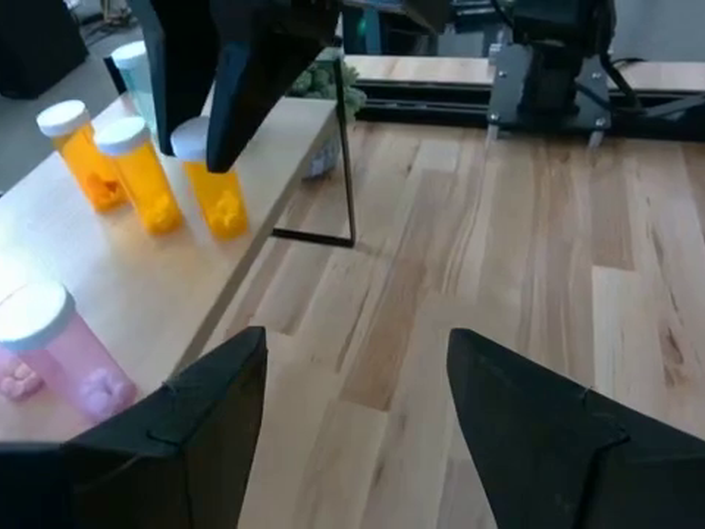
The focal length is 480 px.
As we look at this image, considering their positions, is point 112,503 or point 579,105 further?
point 579,105

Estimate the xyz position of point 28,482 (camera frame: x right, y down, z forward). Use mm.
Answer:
(-23, 16, 33)

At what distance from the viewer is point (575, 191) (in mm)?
479

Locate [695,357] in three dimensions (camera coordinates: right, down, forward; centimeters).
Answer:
(24.0, 6.6, 34.6)

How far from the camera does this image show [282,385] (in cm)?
35.7

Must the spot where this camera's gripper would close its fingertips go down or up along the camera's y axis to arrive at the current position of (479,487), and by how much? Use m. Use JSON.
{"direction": "down", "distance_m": 0.118}

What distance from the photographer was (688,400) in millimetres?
324

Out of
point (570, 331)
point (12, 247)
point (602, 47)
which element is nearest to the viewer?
point (12, 247)

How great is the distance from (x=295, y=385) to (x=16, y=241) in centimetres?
20.8

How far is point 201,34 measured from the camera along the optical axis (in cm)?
18.6

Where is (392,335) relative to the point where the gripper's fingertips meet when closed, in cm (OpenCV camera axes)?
(2.8, 3.6, 27.0)

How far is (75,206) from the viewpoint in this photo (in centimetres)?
29.0

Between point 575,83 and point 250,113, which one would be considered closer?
point 250,113

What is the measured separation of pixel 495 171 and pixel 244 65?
0.397 metres

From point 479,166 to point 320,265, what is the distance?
21.1cm

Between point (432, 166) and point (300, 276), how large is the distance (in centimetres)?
20.4

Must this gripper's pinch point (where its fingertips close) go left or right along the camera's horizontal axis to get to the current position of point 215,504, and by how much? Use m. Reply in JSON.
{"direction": "left", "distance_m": 0.023}

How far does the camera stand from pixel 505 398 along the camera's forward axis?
8.2 centimetres

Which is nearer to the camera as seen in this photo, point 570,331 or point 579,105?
point 570,331

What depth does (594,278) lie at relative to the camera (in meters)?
0.403

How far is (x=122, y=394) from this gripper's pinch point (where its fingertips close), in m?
0.131

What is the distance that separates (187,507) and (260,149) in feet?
0.934

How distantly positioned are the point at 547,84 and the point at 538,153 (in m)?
0.074

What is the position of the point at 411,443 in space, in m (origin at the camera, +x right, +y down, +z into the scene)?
(0.039, 0.119, 0.319)

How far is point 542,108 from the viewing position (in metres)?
0.539

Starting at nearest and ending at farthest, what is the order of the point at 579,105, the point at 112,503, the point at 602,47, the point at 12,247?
the point at 112,503
the point at 12,247
the point at 602,47
the point at 579,105

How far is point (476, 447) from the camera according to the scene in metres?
0.093
